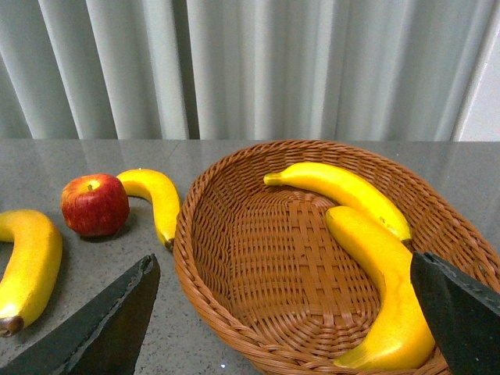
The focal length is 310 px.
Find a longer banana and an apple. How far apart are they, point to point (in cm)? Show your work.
Longer banana: pixel (332, 181), depth ≈ 38.6 cm
Apple: pixel (94, 199), depth ≈ 33.4 cm
Offset in the image plane ≈ 27.0 cm
Depth offset = 38.6 - 33.4 = 5.2 cm
Straight-line distance = √(offset in the image plane² + depth offset²) = √(27.0² + 5.2²) = 27.5 cm
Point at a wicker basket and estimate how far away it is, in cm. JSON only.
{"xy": [264, 273], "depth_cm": 29.5}
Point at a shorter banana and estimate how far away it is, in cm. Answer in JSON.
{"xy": [148, 183], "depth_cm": 40.6}
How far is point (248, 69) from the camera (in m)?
0.599
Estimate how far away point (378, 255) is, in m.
0.268
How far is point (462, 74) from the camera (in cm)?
57.7
